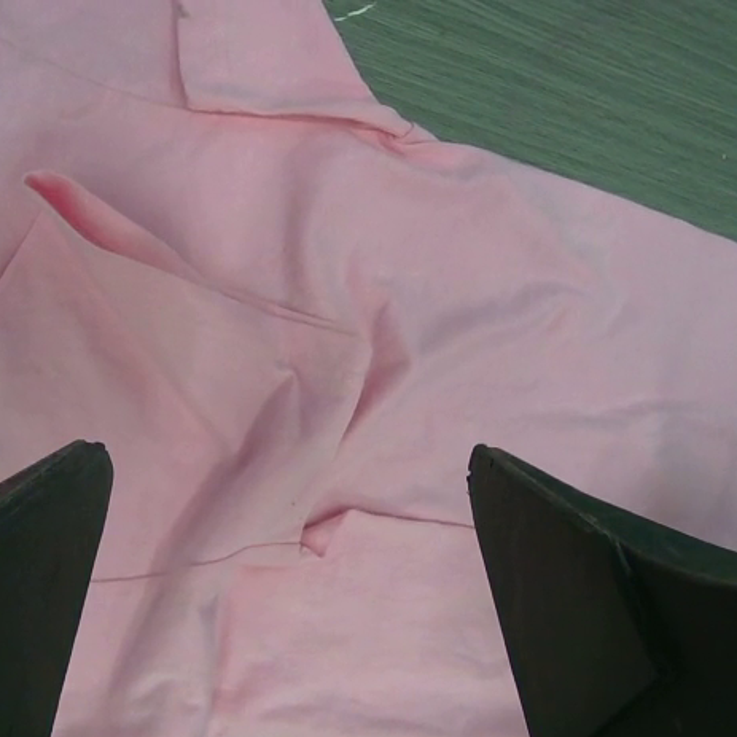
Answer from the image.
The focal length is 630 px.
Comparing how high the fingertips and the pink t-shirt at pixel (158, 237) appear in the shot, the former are lower.
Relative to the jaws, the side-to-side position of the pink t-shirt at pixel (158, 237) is 0.060m left.
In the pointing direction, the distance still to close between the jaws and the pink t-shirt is 0.149m.
